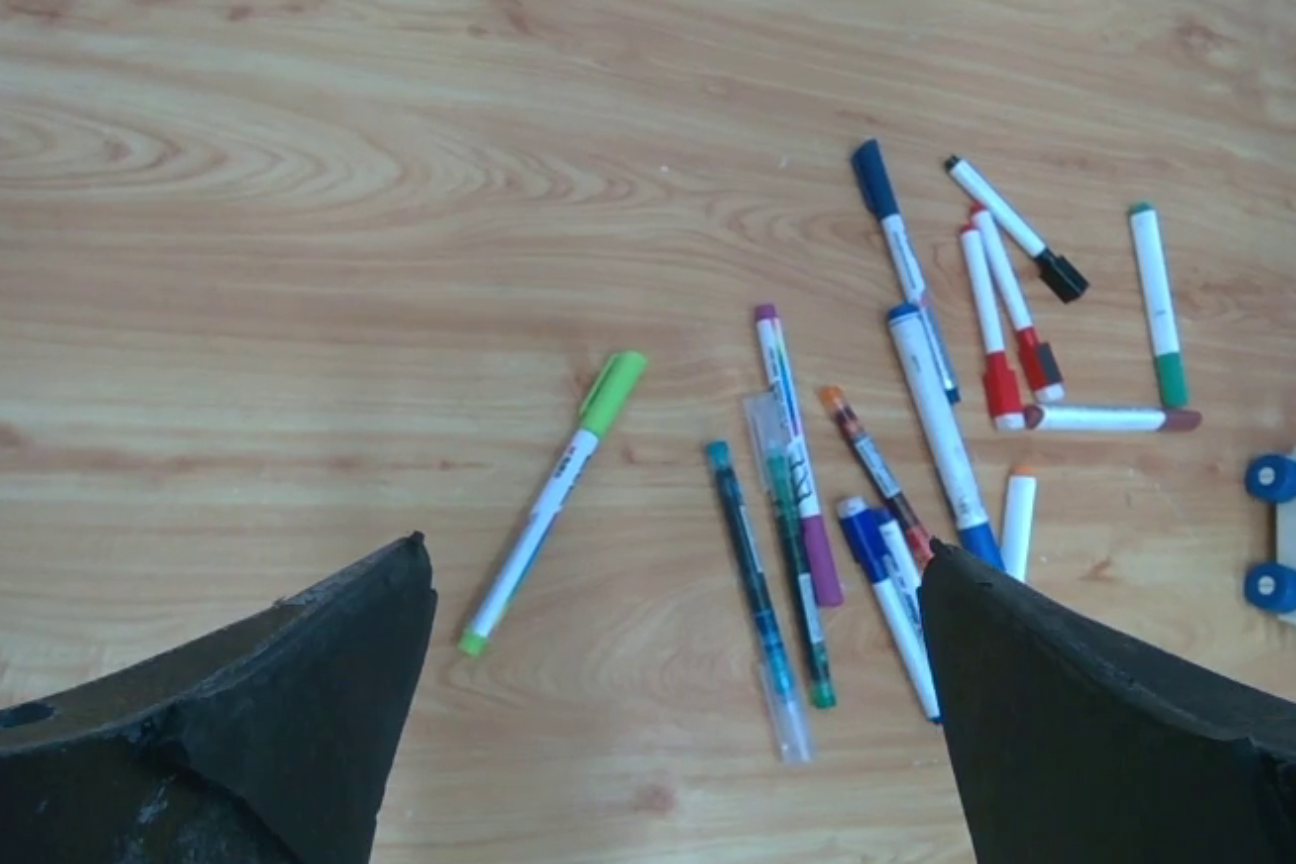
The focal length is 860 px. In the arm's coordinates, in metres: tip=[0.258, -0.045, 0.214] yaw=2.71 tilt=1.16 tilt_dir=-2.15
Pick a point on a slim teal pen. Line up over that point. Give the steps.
Slim teal pen: at (787, 710)
Spot straight below the gripper: (506, 624)
Gap right in the picture ~ 0.120 m
Gap up in the picture ~ -0.033 m
Picture right, in the arm's axes = (cos(yaw), sin(yaw)) = (cos(2.71), sin(2.71)) = (-0.908, 0.418)
Picture up, in the arm's axes = (-sin(yaw), cos(yaw)) = (-0.418, -0.908)
Move = gap right * picture right + gap up * picture up = 0.120 * (-0.908, 0.418) + (-0.033) * (-0.418, -0.908) = (-0.095, 0.080) m
Goal = tip + move = (0.258, -0.045) + (-0.095, 0.080) = (0.163, 0.035) m
Distance to move = sqrt((-0.095)**2 + 0.080**2) = 0.124 m
Lined up already (within 0.02 m)? 0.124 >= 0.02, so no
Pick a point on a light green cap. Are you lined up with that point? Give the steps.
Light green cap: at (623, 367)
Spot straight below the gripper: (506, 624)
Gap right in the picture ~ 0.041 m
Gap up in the picture ~ 0.108 m
Picture right, in the arm's axes = (cos(yaw), sin(yaw)) = (cos(2.71), sin(2.71)) = (-0.908, 0.418)
Picture up, in the arm's axes = (-sin(yaw), cos(yaw)) = (-0.418, -0.908)
Move = gap right * picture right + gap up * picture up = 0.041 * (-0.908, 0.418) + 0.108 * (-0.418, -0.908) = (-0.082, -0.081) m
Goal = tip + move = (0.258, -0.045) + (-0.082, -0.081) = (0.176, -0.126) m
Distance to move = sqrt((-0.082)**2 + (-0.081)**2) = 0.115 m
Lined up (within 0.02 m)? 0.115 >= 0.02, so no
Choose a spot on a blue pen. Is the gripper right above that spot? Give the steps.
Blue pen: at (868, 159)
Spot straight below the gripper: (506, 624)
Gap right in the picture ~ 0.166 m
Gap up in the picture ~ 0.236 m
Picture right, in the arm's axes = (cos(yaw), sin(yaw)) = (cos(2.71), sin(2.71)) = (-0.908, 0.418)
Picture up, in the arm's axes = (-sin(yaw), cos(yaw)) = (-0.418, -0.908)
Move = gap right * picture right + gap up * picture up = 0.166 * (-0.908, 0.418) + 0.236 * (-0.418, -0.908) = (-0.249, -0.145) m
Goal = tip + move = (0.258, -0.045) + (-0.249, -0.145) = (0.009, -0.190) m
Distance to move = sqrt((-0.249)**2 + (-0.145)**2) = 0.288 m
Lined up (within 0.02 m)? 0.288 >= 0.02, so no
